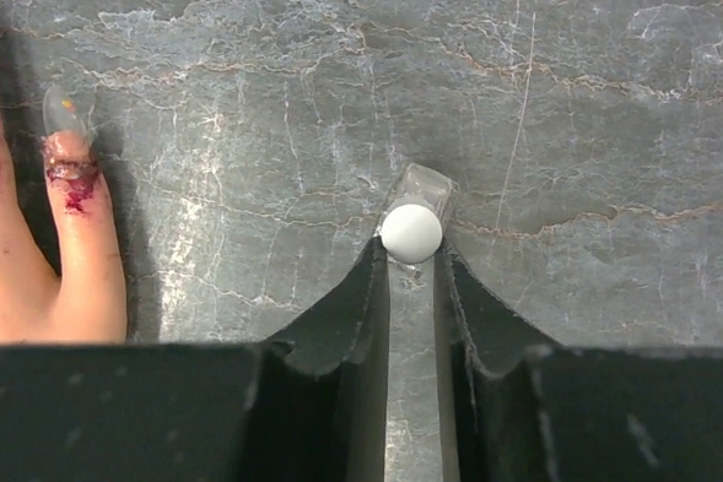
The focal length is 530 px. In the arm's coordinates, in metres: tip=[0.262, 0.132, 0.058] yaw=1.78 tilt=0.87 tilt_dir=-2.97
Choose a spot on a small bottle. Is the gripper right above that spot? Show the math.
Small bottle: pixel (426, 217)
Going straight down, the gripper lands at: (412, 248)
Gap right in the picture ≈ 0.003 m
Gap up in the picture ≈ 0.010 m
Picture right, in the arm's axes = (cos(yaw), sin(yaw)) = (cos(1.78), sin(1.78)) = (-0.208, 0.978)
Picture up, in the arm's axes = (-sin(yaw), cos(yaw)) = (-0.978, -0.208)
Move = gap right · picture right + gap up · picture up = 0.003 · (-0.208, 0.978) + 0.010 · (-0.978, -0.208) = (-0.010, 0.001) m
Target = tip + move = (0.262, 0.132) + (-0.010, 0.001) = (0.252, 0.133) m
Distance to move = √((-0.010)² + 0.001²) = 0.010 m
Lined up (within 0.02 m)? 0.010 < 0.02, so yes
